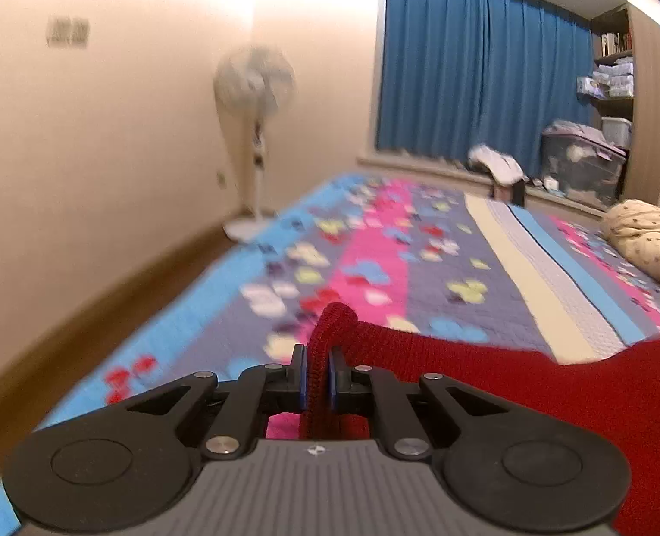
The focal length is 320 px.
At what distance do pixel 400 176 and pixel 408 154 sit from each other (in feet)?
2.049

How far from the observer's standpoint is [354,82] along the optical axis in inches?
66.07

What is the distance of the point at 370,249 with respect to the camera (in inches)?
22.81

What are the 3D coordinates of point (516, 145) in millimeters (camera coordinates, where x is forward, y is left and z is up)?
(2092, -1471, 964)

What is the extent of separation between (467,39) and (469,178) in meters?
1.260

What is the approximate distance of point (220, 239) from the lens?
1809 mm

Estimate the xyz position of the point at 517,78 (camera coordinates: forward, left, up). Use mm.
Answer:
(1876, -1485, 1487)

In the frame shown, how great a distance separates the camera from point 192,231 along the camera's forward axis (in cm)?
160.0

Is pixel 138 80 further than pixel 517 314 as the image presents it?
Yes

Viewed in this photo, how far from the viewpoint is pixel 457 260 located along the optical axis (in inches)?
22.95

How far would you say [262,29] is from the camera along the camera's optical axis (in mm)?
1613

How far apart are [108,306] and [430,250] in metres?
1.183

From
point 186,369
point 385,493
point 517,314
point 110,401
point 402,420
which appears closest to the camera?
point 385,493

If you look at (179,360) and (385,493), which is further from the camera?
(179,360)

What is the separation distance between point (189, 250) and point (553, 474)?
1.738 meters

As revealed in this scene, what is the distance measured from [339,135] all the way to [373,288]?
1.603 metres

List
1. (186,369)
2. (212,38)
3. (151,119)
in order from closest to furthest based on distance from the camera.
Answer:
(186,369)
(151,119)
(212,38)

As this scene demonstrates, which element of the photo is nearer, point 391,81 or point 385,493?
point 385,493

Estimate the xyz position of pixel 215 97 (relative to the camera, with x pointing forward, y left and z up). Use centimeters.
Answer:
(151.5, 62.4, 94.5)

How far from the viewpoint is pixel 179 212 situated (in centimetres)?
146.6

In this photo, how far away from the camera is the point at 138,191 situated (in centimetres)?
114.3

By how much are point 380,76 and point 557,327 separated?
93.28 inches

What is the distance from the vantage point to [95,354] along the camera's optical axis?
0.850 m
